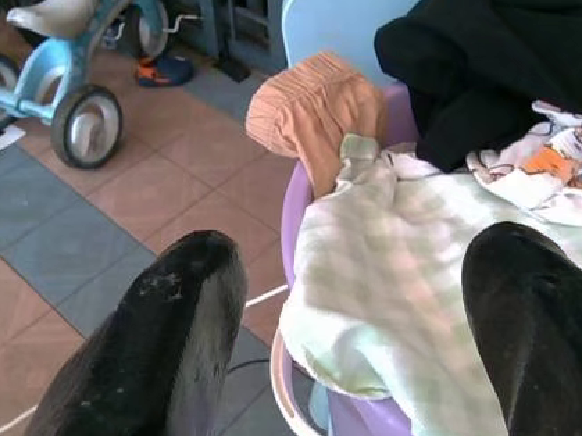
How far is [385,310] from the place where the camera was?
27.5 cm

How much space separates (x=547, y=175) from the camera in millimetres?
320

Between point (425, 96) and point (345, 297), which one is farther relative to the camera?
point (425, 96)

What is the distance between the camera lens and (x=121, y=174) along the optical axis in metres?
1.174

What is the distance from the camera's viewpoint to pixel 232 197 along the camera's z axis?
3.689 ft

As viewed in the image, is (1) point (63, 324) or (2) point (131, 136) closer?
(1) point (63, 324)

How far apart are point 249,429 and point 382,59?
64.0 cm

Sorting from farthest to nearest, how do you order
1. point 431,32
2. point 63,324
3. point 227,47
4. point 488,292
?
point 227,47 > point 63,324 > point 431,32 > point 488,292

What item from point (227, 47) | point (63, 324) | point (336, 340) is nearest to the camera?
point (336, 340)

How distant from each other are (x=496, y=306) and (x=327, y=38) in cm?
37.9

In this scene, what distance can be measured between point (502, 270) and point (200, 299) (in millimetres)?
44

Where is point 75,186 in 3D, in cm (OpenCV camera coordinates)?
(-42.9, -6.2, 115.5)

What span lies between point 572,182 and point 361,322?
17.1 cm

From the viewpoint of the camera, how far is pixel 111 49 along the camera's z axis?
1451mm

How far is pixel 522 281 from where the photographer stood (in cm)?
7.6

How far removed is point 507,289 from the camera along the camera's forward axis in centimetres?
8.1

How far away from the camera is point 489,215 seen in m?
0.329

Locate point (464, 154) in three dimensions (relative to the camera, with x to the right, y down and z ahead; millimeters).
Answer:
(113, -41, 361)

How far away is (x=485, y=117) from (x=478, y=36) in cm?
5.1

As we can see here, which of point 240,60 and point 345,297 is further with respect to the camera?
point 240,60

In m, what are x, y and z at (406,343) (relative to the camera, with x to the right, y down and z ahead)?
(0.052, 0.057, 0.250)

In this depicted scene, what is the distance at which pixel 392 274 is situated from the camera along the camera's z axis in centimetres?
30.7
